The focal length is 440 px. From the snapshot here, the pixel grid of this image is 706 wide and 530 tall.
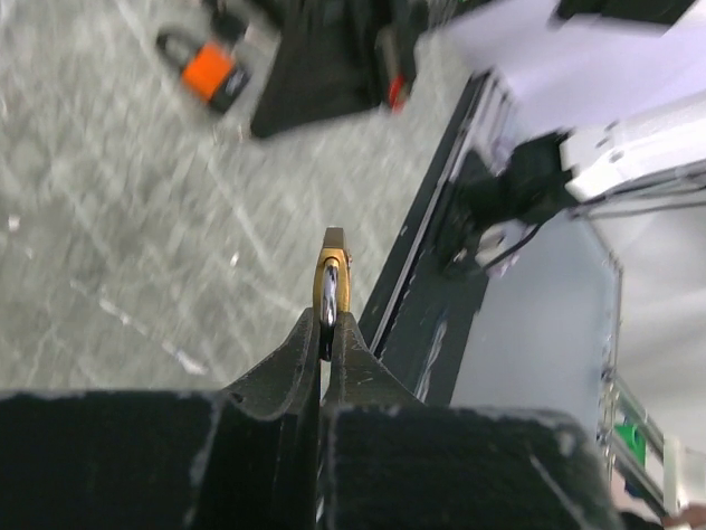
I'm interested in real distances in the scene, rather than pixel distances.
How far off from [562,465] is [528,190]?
49.4 centimetres

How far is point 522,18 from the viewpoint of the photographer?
649 mm

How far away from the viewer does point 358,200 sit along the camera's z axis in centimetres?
45.4

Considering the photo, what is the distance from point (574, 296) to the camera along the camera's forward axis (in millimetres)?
784

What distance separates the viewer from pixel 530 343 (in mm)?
637

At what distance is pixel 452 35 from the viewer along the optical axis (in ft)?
2.29

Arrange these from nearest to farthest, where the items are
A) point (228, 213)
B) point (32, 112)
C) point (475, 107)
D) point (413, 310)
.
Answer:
point (32, 112)
point (228, 213)
point (413, 310)
point (475, 107)

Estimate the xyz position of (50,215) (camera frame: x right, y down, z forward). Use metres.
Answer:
(-0.188, -0.031, 0.268)

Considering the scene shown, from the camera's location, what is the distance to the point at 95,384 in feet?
0.87

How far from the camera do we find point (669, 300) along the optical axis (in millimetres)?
1080

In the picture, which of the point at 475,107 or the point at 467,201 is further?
the point at 475,107

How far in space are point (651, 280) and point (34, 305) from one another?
1209 millimetres

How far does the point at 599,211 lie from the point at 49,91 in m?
0.84

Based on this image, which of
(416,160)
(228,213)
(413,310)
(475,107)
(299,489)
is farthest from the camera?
(475,107)

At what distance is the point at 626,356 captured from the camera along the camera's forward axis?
1.30 meters

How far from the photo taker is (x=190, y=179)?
33.5 cm

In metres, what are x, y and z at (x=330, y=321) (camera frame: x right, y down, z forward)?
(-0.007, 0.017, 0.129)

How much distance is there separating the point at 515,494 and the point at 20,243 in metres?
0.31

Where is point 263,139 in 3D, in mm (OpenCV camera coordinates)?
(-55, -77, 270)

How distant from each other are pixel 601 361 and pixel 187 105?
817 mm

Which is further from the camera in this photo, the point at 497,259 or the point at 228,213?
the point at 497,259

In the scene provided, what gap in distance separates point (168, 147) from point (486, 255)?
0.41 m

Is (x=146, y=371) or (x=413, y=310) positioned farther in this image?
(x=413, y=310)
